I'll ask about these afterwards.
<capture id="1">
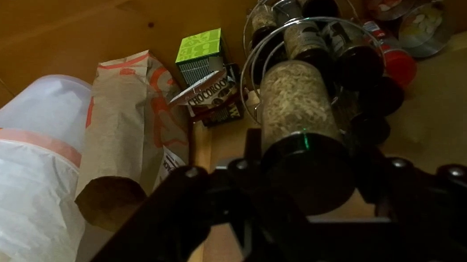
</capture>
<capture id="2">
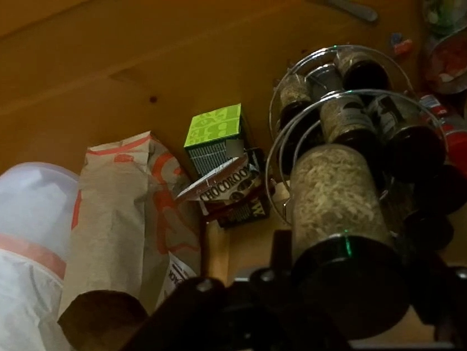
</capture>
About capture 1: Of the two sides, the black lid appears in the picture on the right.
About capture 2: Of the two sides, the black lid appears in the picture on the right.
